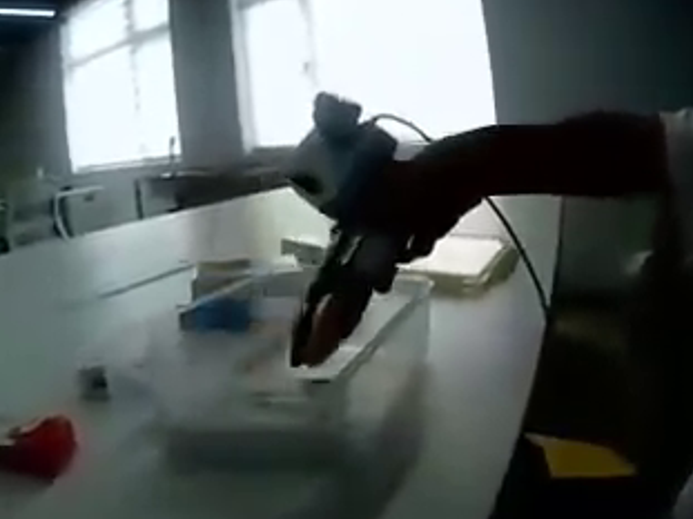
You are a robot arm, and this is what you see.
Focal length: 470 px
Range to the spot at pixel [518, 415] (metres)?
roughly 0.31m
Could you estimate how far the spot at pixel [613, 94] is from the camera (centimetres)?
roughly 199cm
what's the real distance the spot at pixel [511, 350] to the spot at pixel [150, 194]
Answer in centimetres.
roughly 341cm
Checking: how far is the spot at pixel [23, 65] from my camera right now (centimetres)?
roughly 427cm
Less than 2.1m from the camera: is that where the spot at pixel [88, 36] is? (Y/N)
N
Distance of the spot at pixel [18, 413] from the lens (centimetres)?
roughly 31cm
